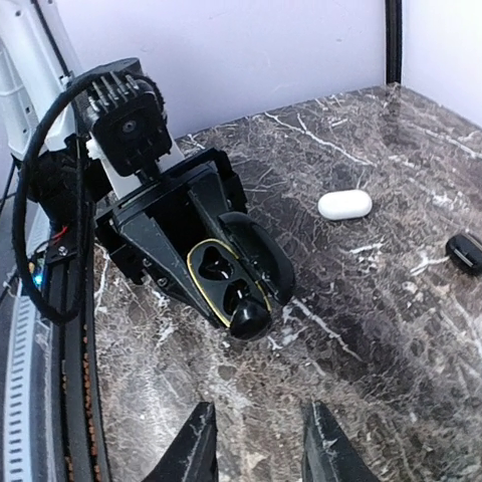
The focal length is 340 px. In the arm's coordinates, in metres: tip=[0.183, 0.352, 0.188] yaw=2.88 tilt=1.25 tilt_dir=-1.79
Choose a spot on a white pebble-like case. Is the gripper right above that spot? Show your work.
White pebble-like case: pixel (340, 205)
Where the gripper would land: (291, 480)
Offset right in the image ~ 0.076 m
Offset up in the image ~ 0.289 m
Image right, in the arm's axes = (cos(yaw), sin(yaw)) = (cos(2.88), sin(2.88)) = (-0.966, 0.259)
Image up, in the arm's axes = (-sin(yaw), cos(yaw)) = (-0.259, -0.966)
Move = offset right * image right + offset up * image up = 0.076 * (-0.966, 0.259) + 0.289 * (-0.259, -0.966) = (-0.148, -0.259) m
New position = tip + move = (0.183, 0.352) + (-0.148, -0.259) = (0.035, 0.093) m
Distance to move = sqrt((-0.148)**2 + (-0.259)**2) = 0.298 m
Lined up (within 0.02 m)? 0.298 >= 0.02, so no
